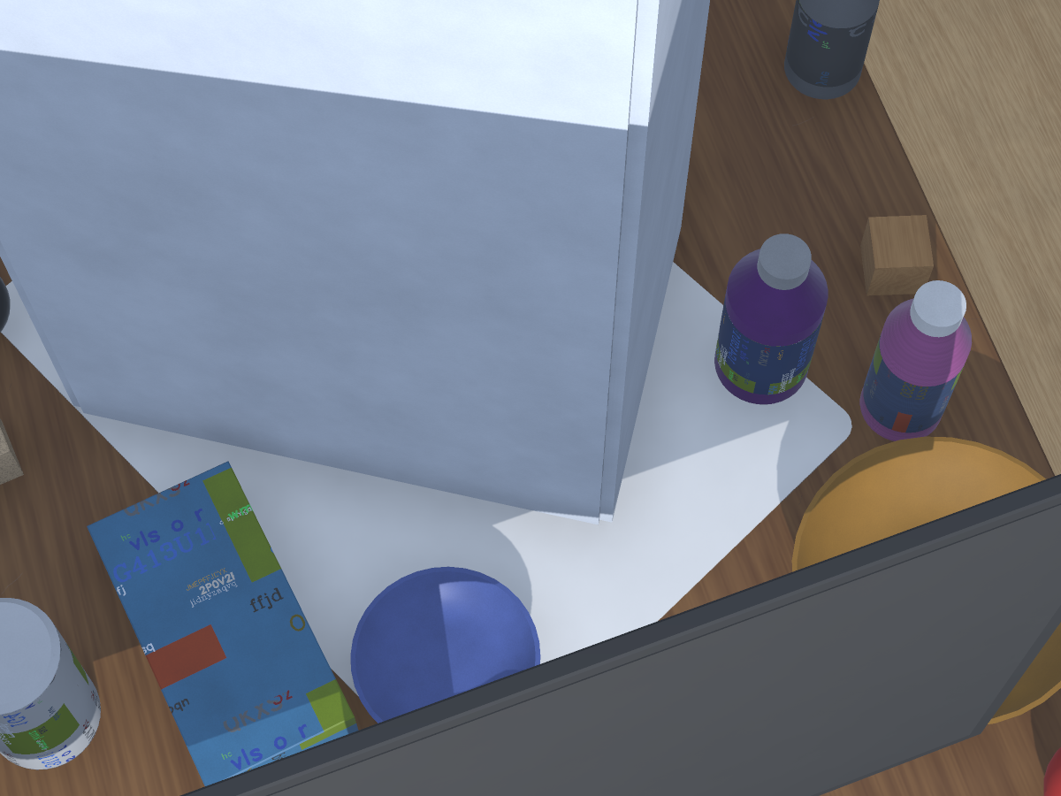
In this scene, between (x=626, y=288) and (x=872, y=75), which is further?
(x=872, y=75)

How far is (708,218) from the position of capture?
4.460 ft

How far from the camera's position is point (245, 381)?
1193 millimetres

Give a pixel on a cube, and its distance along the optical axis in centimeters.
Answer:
(896,255), 130.5 centimeters

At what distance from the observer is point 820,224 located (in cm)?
135.7

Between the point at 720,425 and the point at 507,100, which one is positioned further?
the point at 720,425

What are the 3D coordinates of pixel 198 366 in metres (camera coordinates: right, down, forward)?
(-0.192, -0.018, 1.189)

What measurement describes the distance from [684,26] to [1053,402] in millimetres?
1273

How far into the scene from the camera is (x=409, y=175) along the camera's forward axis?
934 millimetres

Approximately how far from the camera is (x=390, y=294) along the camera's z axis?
1048 millimetres

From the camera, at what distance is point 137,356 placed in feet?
3.927

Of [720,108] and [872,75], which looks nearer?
[720,108]

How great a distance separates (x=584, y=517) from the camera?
49.65 inches

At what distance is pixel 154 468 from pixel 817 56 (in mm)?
507

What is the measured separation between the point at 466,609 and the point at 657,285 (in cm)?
22.6

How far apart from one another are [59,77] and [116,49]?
0.152ft

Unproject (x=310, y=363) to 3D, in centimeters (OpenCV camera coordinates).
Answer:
(-12.3, -1.9, 114.8)

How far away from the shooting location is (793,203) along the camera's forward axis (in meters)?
1.364
